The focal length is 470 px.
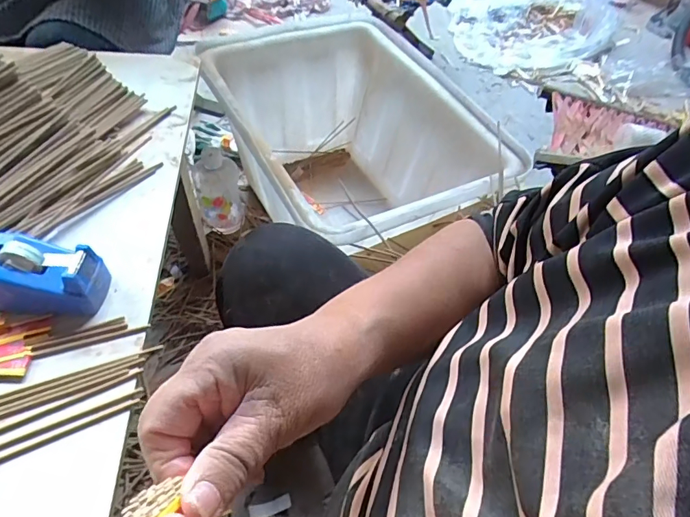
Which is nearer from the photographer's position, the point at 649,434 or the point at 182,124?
the point at 649,434

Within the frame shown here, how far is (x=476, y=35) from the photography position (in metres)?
1.676

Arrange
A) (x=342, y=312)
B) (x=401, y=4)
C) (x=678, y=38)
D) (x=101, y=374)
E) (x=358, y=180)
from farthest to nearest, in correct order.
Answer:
(x=678, y=38), (x=401, y=4), (x=358, y=180), (x=101, y=374), (x=342, y=312)

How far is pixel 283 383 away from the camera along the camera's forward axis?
0.202m

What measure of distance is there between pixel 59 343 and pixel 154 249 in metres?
0.127

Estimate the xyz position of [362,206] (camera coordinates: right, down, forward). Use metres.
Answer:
(0.041, -0.121, 1.128)

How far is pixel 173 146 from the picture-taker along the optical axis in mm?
587

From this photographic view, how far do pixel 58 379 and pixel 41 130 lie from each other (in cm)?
30.4

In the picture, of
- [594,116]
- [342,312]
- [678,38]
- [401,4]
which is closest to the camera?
[342,312]

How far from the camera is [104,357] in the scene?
40.5 cm

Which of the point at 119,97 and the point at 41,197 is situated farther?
the point at 119,97

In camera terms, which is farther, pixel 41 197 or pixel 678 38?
pixel 678 38

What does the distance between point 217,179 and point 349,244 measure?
1.536ft

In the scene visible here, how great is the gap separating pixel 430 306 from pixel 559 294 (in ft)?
0.275

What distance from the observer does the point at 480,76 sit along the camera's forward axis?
153.0 cm

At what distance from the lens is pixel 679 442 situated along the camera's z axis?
0.141 metres

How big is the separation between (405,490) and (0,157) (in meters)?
0.533

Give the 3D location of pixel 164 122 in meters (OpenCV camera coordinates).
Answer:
(-0.236, -0.176, 0.615)

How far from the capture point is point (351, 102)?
111.6 centimetres

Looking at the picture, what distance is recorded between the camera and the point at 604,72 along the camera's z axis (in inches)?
62.25

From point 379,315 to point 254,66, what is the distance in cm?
90.4

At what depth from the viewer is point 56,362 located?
39.5 centimetres

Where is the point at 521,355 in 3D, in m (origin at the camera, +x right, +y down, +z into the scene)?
(0.075, 0.042, 0.204)
